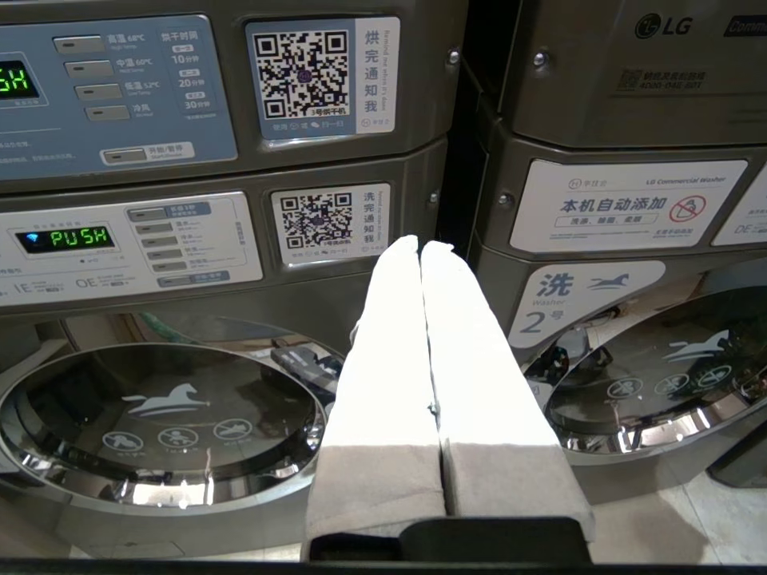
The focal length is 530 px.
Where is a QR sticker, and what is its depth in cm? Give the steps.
Pixel: (301, 57)
Endpoints: (258, 76), (350, 72)
Size in the image = √((350 − 258)² + (76 − 72)²) = 92 px
True size ≈ 6.3 cm
Distance from the camera = focal length × true size / size in the image = 530 × 6.3 / 92 = 36.3 cm
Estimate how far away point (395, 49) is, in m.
0.356
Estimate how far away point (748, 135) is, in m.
0.434
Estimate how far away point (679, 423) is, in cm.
92.6
